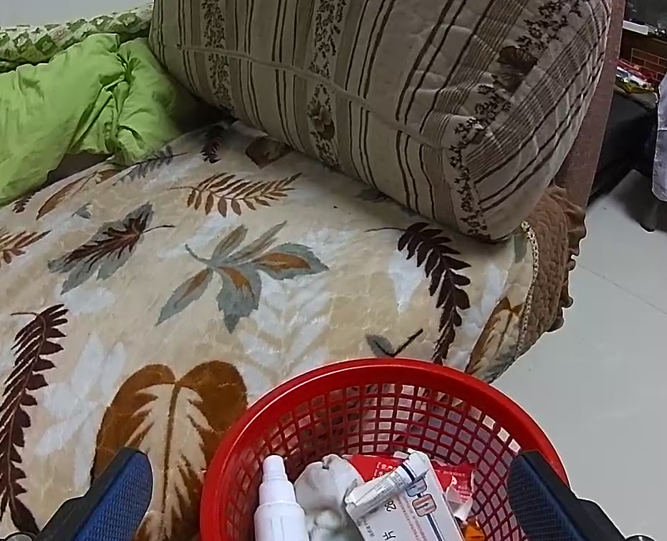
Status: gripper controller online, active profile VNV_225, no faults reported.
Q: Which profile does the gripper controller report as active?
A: VNV_225
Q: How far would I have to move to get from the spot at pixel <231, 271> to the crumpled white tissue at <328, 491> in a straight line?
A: 0.23 m
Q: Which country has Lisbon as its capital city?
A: Portugal
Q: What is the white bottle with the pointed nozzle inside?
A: The red basket
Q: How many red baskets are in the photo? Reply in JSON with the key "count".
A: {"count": 1}
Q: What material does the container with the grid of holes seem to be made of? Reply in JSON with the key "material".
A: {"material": "plastic"}
